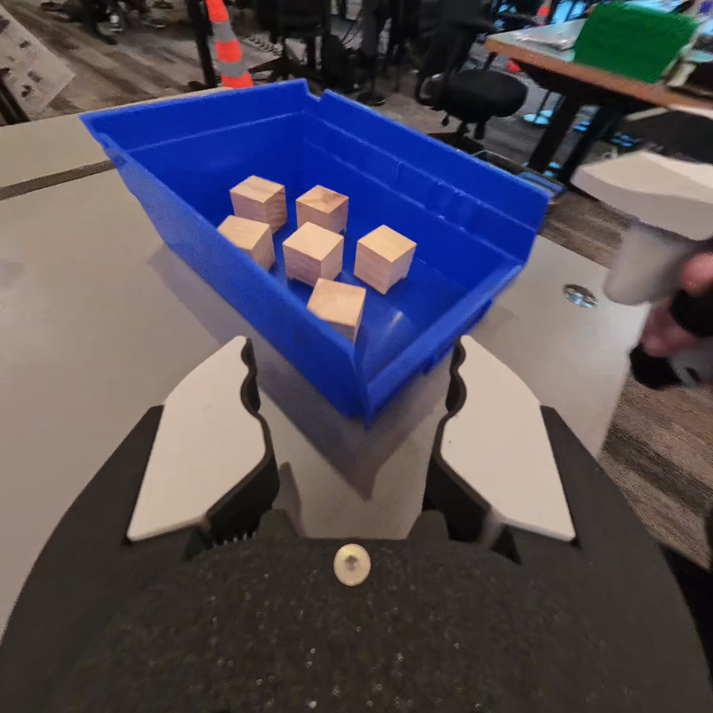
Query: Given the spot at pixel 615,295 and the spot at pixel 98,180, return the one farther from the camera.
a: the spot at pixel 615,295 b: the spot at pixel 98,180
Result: b: the spot at pixel 98,180
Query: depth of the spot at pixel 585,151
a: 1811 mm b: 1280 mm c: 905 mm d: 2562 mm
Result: a: 1811 mm
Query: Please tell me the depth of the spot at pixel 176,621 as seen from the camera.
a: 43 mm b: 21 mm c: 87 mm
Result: a: 43 mm
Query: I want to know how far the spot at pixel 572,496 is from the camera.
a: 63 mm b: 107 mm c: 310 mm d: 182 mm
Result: a: 63 mm
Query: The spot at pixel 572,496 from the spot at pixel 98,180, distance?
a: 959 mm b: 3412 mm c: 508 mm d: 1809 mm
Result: c: 508 mm
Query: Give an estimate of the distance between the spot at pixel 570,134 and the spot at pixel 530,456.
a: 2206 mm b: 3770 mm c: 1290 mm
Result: b: 3770 mm
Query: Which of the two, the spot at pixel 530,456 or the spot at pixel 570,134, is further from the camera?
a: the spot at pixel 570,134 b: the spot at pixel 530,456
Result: a: the spot at pixel 570,134
